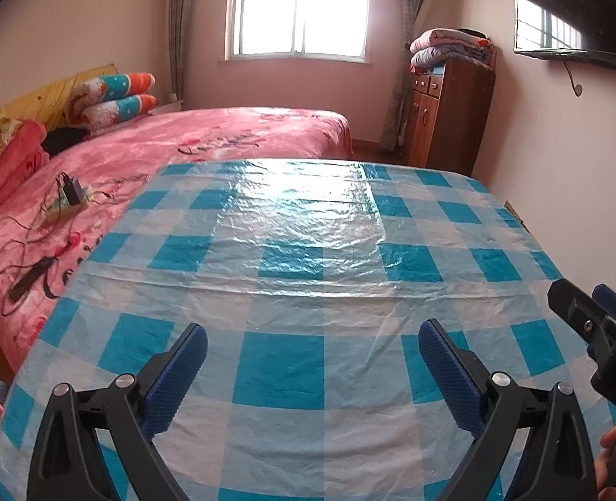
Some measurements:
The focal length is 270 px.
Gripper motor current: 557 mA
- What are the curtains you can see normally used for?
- Covering a window to block light
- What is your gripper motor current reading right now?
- My gripper motor current reads 557 mA.
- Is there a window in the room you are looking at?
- Yes, there is.
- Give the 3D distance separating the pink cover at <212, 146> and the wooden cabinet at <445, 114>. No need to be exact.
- About 120 cm
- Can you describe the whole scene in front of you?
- I'm looking across a table covered with a shiny blue-and-white checked cloth, with nothing set on it. Beyond it are a bed with a pink patterned cover and a wooden cabinet with folded bedding on top. A bright window is in the far wall, and a dark screen is mounted on the wall to the right.
